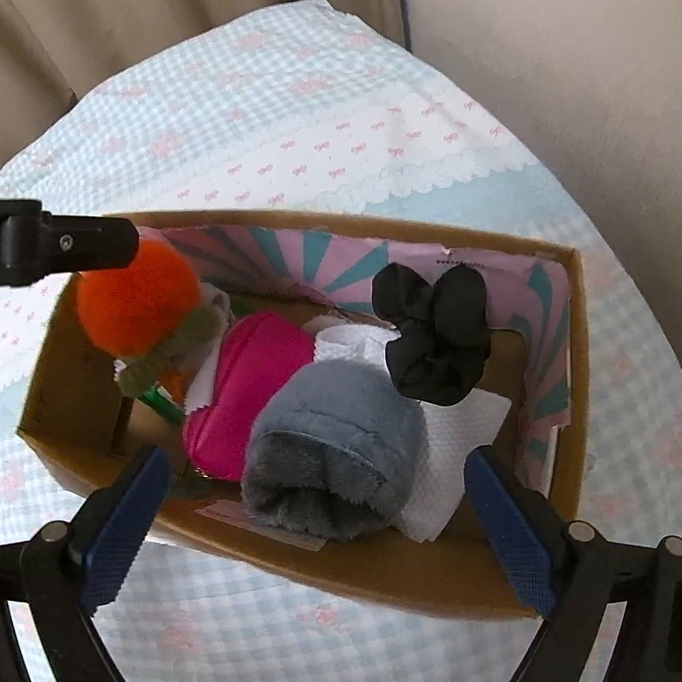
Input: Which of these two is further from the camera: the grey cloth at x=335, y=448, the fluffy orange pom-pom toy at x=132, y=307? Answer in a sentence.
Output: When the grey cloth at x=335, y=448 and the fluffy orange pom-pom toy at x=132, y=307 are compared by camera distance, the farther is the fluffy orange pom-pom toy.
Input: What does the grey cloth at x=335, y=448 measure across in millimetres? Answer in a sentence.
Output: The span of the grey cloth at x=335, y=448 from edge to edge is 78 millimetres.
